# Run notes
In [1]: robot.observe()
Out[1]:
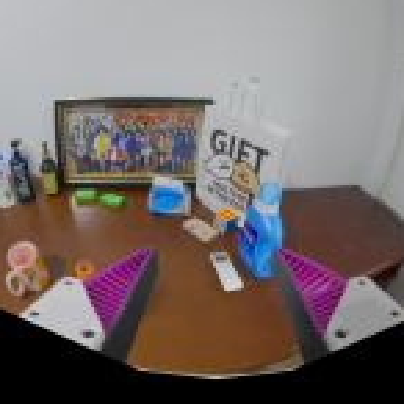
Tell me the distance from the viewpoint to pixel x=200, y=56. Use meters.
0.802 meters
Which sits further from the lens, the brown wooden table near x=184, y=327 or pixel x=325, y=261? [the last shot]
pixel x=325, y=261
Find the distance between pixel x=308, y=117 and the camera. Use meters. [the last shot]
1.020 meters
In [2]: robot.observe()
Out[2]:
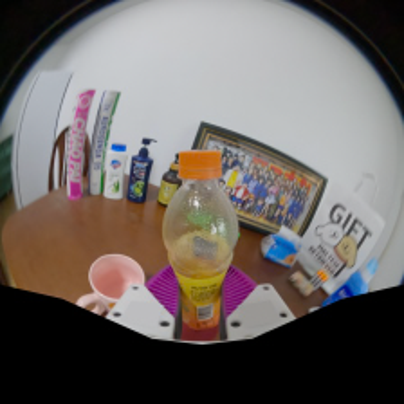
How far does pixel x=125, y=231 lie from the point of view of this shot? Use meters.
0.417 meters
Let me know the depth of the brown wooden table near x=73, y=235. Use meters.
0.311 meters
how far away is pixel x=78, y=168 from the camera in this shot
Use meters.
0.398 meters
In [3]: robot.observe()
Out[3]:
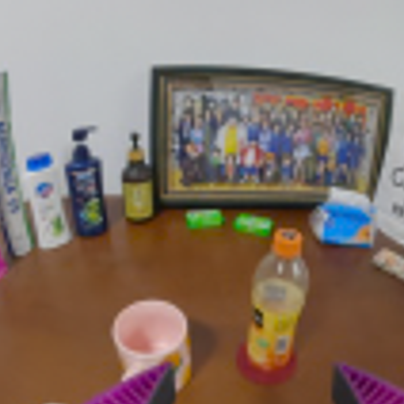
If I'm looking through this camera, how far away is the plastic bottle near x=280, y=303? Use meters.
0.348 meters
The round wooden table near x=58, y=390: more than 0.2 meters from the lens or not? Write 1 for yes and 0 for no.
1
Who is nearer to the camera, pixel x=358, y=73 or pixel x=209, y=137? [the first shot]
pixel x=209, y=137
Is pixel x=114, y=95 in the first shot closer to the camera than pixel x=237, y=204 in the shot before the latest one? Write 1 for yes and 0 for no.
0
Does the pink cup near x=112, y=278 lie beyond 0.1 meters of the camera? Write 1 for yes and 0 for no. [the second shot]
1
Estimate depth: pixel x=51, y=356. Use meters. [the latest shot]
0.445 meters
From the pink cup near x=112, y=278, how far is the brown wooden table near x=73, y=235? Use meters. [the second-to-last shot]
0.208 meters
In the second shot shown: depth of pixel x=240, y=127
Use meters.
0.613 meters
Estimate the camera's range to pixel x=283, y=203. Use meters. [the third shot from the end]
1.072 meters
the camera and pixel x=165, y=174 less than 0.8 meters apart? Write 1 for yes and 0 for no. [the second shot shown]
1
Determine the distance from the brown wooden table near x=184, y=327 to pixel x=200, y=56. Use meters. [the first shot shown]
0.890 meters
